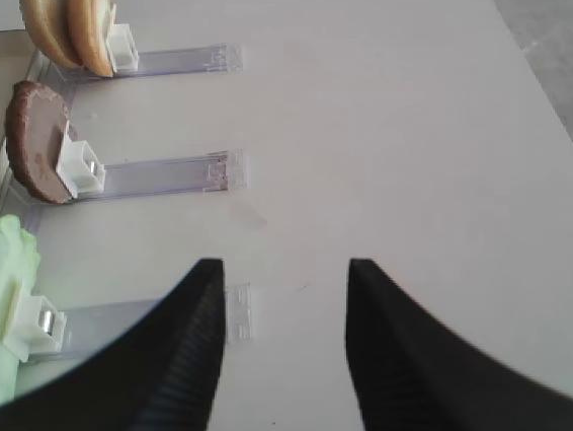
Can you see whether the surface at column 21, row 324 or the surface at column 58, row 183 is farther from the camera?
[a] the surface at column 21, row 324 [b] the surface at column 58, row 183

[b]

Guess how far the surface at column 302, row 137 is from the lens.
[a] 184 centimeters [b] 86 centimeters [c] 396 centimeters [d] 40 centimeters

[d]

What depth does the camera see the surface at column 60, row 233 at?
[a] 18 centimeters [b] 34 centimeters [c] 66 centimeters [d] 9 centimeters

[b]

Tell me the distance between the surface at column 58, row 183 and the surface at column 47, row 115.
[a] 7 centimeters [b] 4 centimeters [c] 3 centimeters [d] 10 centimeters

[b]

